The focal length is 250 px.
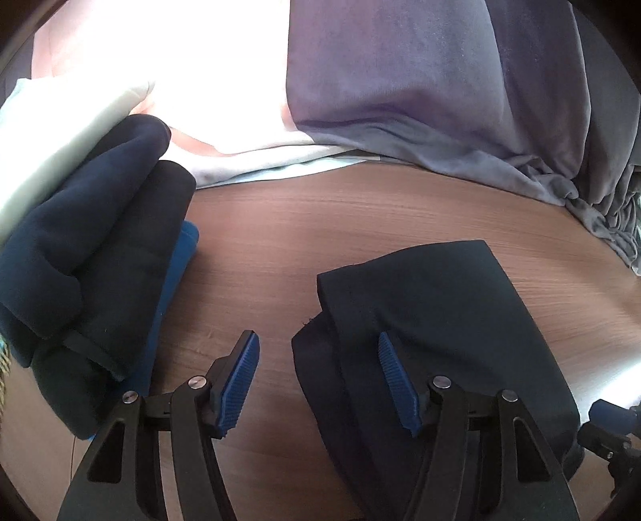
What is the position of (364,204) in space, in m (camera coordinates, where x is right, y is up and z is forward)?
(0.046, 0.069, 0.242)

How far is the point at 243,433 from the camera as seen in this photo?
11.3 cm

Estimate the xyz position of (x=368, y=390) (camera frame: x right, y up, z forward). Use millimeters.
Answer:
(25, -59, 113)

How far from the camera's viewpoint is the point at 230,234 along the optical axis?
0.215 metres

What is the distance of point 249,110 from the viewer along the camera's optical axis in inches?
9.70

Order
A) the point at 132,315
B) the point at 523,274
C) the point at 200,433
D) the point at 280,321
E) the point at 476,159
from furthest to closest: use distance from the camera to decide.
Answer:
the point at 476,159, the point at 523,274, the point at 280,321, the point at 132,315, the point at 200,433

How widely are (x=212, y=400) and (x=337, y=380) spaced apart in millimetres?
73

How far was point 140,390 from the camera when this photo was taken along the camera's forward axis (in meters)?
0.100

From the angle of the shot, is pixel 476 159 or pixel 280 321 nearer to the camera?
pixel 280 321

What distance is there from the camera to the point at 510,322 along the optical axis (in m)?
0.133

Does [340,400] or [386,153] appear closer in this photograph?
[340,400]

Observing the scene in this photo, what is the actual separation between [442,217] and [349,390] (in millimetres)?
201

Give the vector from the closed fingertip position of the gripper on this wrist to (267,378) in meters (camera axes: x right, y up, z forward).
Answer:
(-0.030, -0.028, 0.005)

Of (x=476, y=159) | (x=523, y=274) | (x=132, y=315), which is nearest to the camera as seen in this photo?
(x=132, y=315)

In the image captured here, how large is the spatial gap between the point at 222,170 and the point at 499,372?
326mm

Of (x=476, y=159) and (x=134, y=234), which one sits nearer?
(x=134, y=234)

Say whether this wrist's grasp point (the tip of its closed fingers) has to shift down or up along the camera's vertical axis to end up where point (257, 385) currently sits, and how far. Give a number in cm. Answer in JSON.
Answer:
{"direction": "down", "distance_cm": 3.2}

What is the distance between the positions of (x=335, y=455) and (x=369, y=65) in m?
0.319

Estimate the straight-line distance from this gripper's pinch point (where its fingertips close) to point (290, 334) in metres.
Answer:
0.030

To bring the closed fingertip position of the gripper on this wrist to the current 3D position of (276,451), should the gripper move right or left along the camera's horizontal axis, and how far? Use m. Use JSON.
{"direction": "left", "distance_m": 0.023}

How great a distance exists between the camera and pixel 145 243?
10.7 centimetres

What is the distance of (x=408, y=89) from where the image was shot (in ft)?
0.626

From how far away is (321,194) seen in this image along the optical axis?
251 mm

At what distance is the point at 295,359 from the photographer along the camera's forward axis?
139 mm

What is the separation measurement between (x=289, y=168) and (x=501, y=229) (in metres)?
0.261

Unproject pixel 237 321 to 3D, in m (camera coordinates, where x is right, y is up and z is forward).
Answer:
(-0.055, -0.033, 0.159)

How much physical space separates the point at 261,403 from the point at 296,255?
0.380ft
